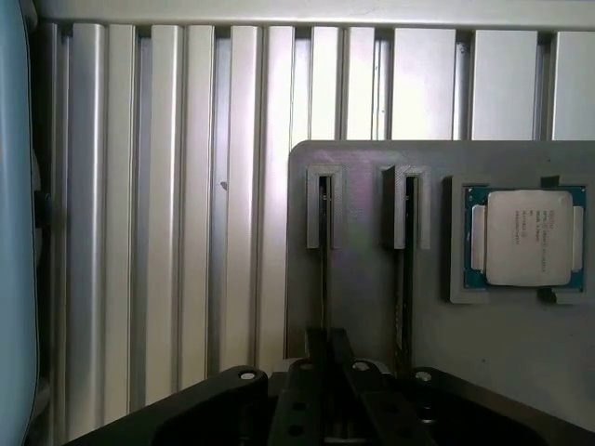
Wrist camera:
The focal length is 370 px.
Input: Quick one: depth of the ram at pixel (324,279), in centimeters? Roughly is fine. Tell me briefly.
Output: 17 cm or so.
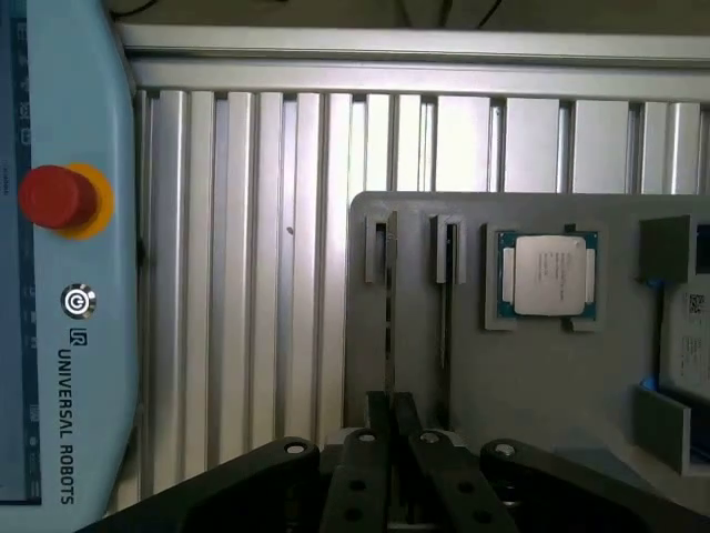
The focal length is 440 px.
Input: Quick one: depth of the red button at pixel (54,197), in centimeters? Roughly is fine. Tell me briefly.
Output: 19 cm or so.
